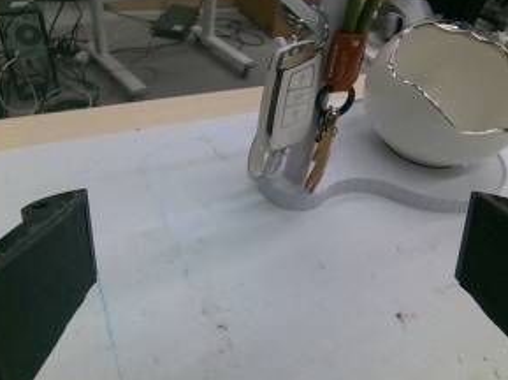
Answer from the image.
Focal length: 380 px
To pick up the egg-shaped white bowl, how wide is it across? Roughly is fine. Say it as you would aloud.
thirteen centimetres
